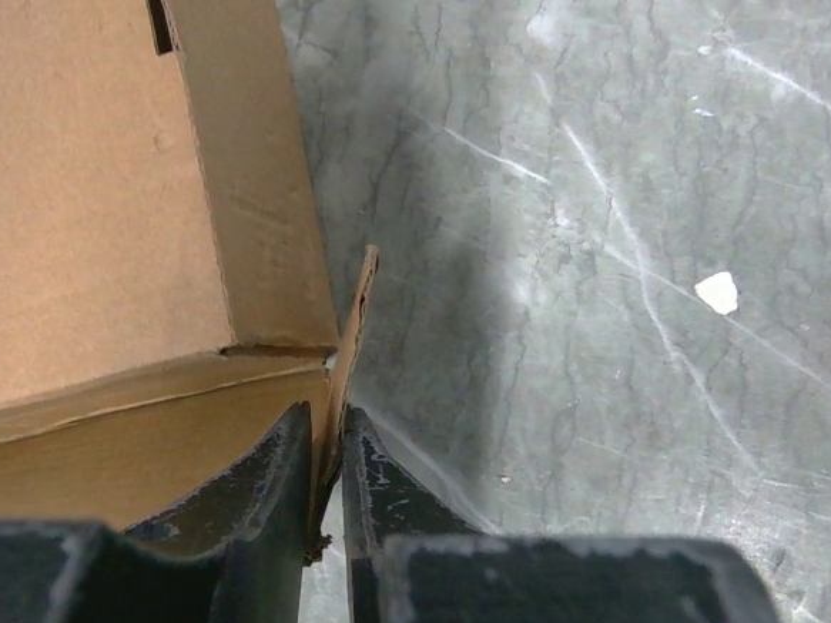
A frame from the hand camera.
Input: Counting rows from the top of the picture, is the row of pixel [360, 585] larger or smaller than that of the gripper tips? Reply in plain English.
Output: The row number is larger for pixel [360, 585].
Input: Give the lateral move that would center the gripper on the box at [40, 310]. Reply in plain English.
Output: Laterally, the box at [40, 310] lies away from the gripper tips by 6.0 centimeters left.
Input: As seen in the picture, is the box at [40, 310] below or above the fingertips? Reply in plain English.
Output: The box at [40, 310] appears above the fingertips in the picture.
